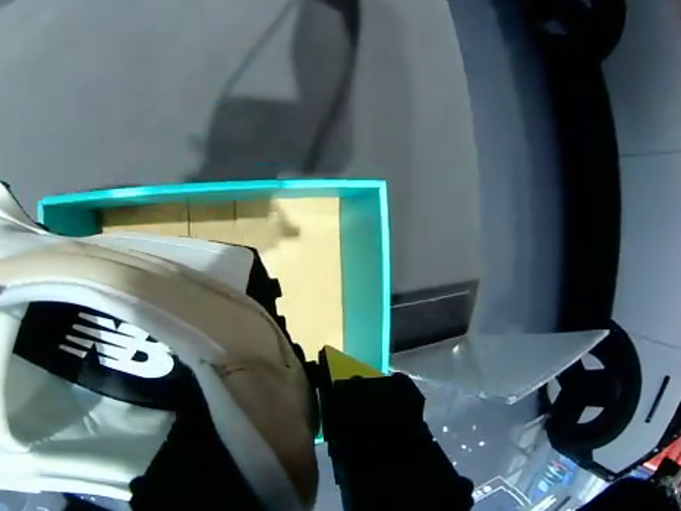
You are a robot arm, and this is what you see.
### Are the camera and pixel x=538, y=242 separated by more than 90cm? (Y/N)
Y

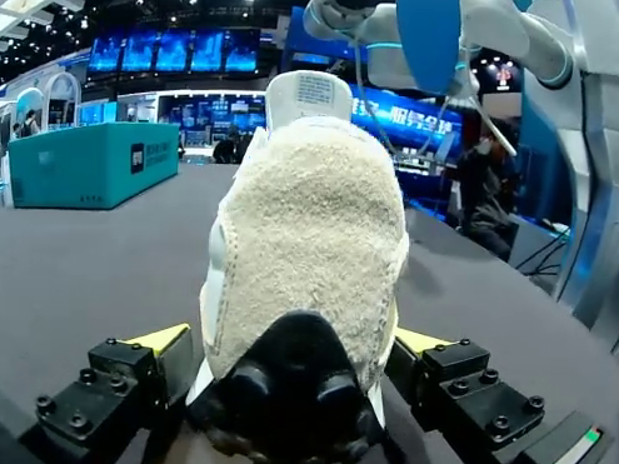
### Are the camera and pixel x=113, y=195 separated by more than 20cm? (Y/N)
Y

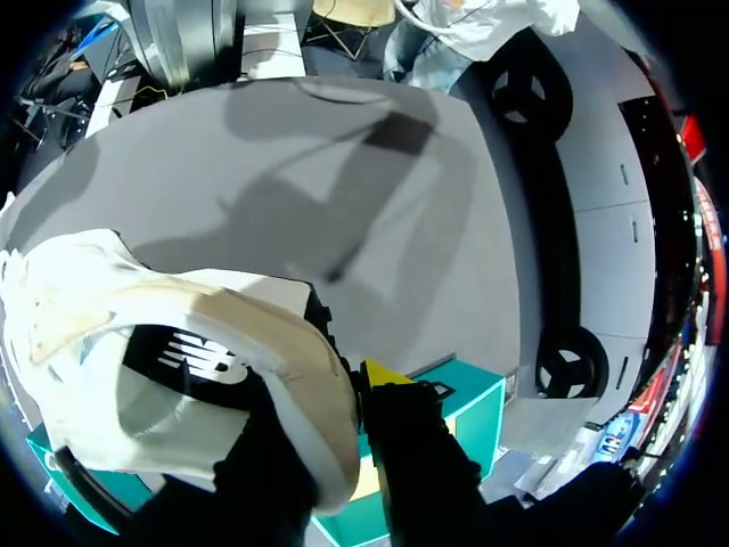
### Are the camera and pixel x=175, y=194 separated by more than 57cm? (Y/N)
N

